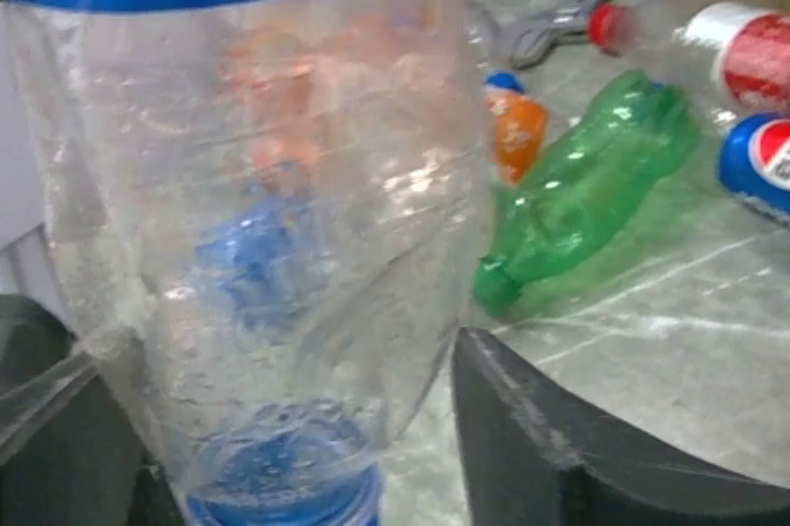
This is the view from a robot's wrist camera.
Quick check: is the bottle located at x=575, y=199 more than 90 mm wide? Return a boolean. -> False
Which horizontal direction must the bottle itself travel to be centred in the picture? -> left
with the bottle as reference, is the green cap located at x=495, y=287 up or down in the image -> down
